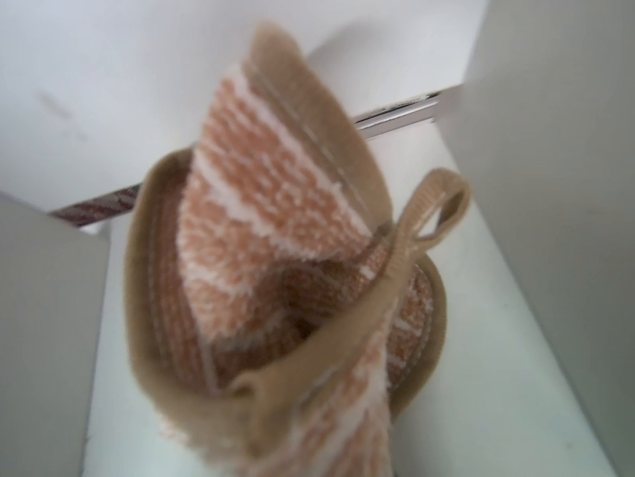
Find the depth of pixel (119, 52). Use millimeters.
76 mm
Estimate the distance between the camera and pixel (441, 353). Use millimeters.
98 mm
Give me the depth of pixel (581, 250). Use millimeters.
73 mm
Tell me the distance between the camera and pixel (53, 415). Use millimeters.
102 mm
Report the depth value at pixel (118, 231). Use millimeters.
143 mm
Which one is closer to the lens, pixel (145, 172) or pixel (102, 218), in this image?
pixel (145, 172)
